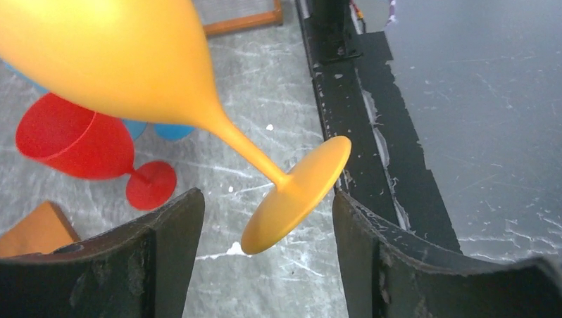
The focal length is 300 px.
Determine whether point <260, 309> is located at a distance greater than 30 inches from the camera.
No
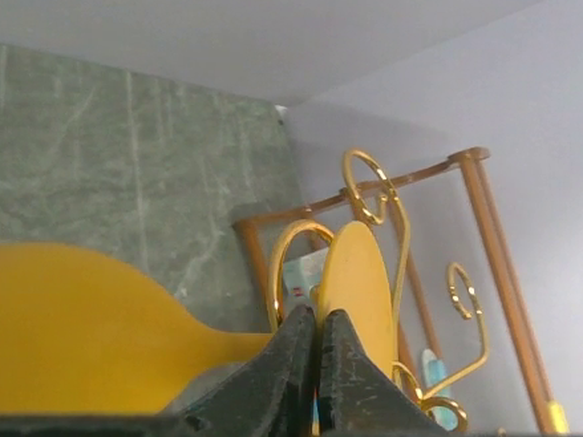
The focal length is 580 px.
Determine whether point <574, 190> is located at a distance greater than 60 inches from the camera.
No
